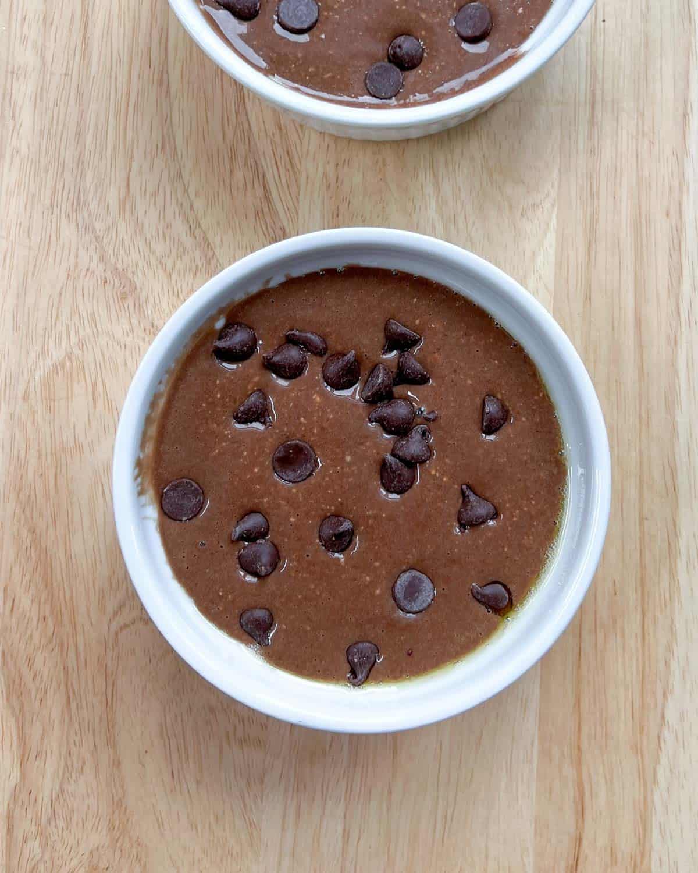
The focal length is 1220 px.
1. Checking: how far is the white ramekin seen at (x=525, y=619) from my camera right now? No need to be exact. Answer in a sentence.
I'd estimate 10 in.
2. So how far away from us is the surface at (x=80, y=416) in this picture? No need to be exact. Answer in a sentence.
It's roughly 11 in from the lens.
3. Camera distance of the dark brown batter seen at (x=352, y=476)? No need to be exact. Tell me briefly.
Around 10 in.
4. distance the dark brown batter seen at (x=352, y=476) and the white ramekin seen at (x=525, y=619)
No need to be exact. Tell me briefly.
2 in or so.
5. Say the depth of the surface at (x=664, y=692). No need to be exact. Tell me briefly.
Roughly 11 in from the viewpoint.
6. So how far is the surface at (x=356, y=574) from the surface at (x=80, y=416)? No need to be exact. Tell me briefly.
approx 3 in
